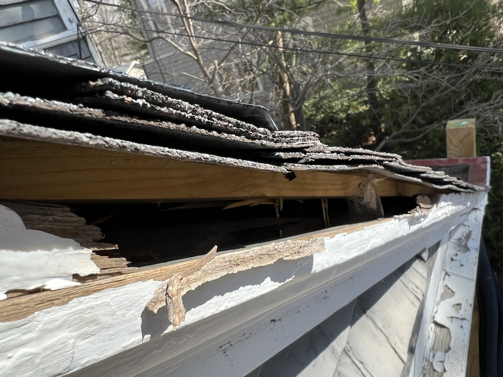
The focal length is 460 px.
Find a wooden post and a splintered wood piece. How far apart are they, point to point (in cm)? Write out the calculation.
Wooden post: pixel (460, 138), depth ≈ 134.3 cm
Splintered wood piece: pixel (223, 268), depth ≈ 40.0 cm
Difference in the image plane ≈ 67.3 cm
Depth difference = 134.3 - 40.0 = 94.3 cm
Total distance = √(difference in the image plane² + depth difference²) = √(67.3² + 94.3²) = 115.9 cm
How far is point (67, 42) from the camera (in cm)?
157.9
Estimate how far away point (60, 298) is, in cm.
33.8
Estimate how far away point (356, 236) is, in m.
0.558
